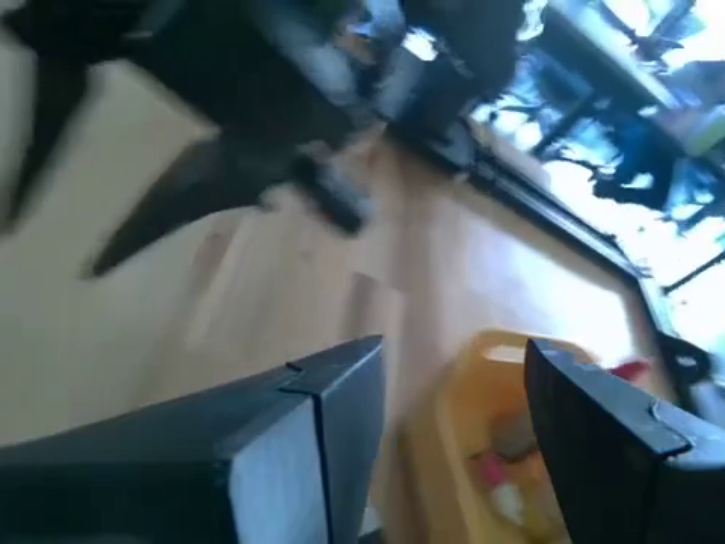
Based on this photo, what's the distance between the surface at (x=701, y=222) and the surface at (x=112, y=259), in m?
3.833m
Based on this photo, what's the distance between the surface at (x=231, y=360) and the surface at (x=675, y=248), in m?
3.810m
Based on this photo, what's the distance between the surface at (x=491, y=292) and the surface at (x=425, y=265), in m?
0.077m
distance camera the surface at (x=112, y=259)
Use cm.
20.9cm
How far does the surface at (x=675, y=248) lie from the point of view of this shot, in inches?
129.4in
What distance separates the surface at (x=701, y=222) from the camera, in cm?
313.9cm
